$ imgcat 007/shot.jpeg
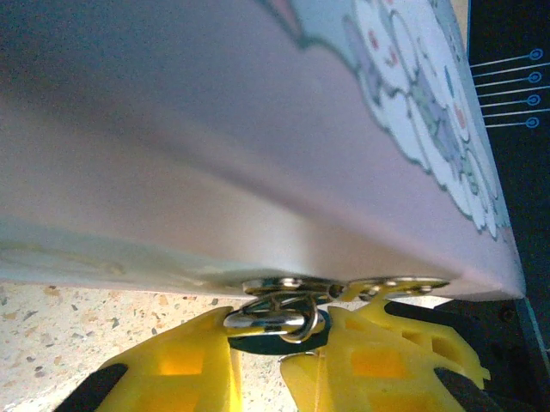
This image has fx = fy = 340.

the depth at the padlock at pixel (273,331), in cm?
About 7.5 centimetres.
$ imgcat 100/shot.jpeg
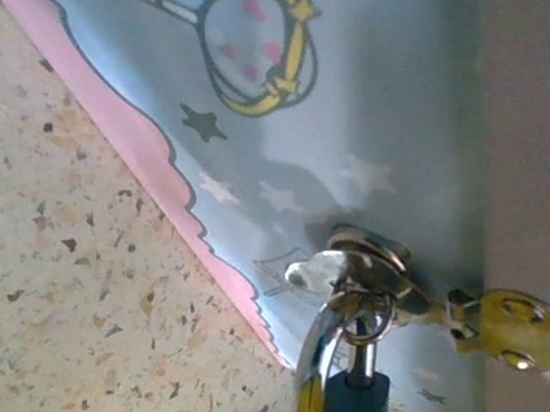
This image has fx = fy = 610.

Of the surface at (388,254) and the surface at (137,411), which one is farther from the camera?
The surface at (137,411).
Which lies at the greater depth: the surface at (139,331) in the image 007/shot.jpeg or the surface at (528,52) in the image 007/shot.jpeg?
The surface at (528,52) in the image 007/shot.jpeg.
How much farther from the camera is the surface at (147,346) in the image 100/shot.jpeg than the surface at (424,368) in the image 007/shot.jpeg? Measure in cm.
5.3 centimetres.
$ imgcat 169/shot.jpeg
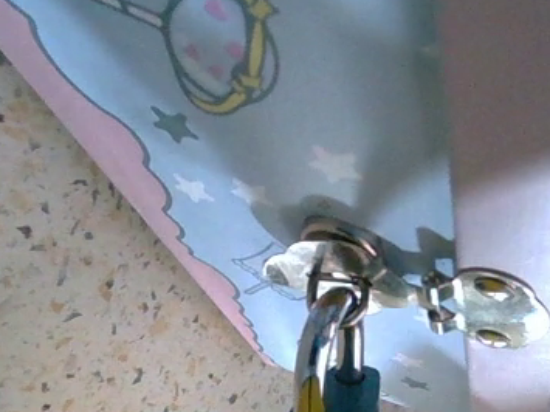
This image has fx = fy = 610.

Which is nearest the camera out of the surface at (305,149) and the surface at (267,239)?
The surface at (305,149).
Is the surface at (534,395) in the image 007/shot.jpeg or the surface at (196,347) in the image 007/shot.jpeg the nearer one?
The surface at (196,347) in the image 007/shot.jpeg.
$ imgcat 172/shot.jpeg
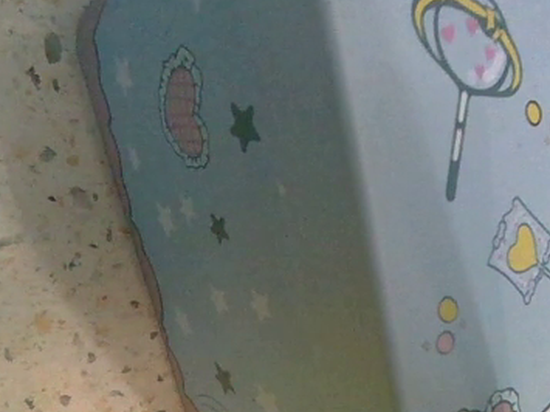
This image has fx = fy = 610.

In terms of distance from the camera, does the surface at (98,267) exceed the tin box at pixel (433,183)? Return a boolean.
True
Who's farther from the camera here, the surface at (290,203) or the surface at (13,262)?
The surface at (13,262).
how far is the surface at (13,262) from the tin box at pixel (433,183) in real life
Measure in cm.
About 8.2 centimetres.
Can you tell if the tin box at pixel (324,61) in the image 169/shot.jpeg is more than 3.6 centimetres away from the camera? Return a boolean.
True
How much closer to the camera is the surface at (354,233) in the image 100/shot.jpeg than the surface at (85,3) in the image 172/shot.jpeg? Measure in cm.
3.8 centimetres.
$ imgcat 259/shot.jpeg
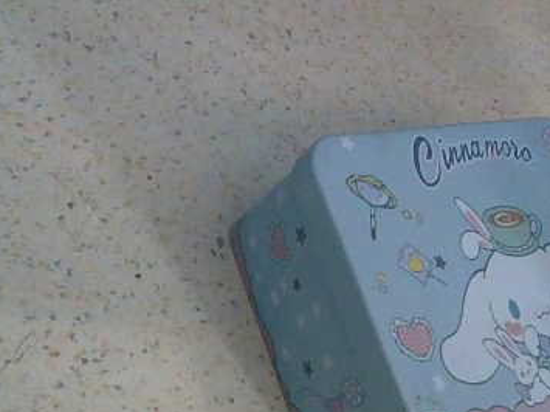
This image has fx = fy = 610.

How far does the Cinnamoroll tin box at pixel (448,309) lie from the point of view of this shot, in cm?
About 21.6 centimetres.
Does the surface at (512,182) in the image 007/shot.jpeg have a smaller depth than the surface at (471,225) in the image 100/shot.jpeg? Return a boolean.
False
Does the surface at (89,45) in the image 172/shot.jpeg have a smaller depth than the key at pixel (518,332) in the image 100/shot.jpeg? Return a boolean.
False
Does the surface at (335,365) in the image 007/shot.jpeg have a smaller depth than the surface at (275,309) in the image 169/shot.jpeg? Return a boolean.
True
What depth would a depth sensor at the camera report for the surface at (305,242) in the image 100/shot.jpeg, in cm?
About 9.4 centimetres.
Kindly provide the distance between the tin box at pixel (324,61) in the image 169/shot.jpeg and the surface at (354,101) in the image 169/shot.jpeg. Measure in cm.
About 0.6 centimetres.
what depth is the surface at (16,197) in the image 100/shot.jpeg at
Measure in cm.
About 8.4 centimetres.
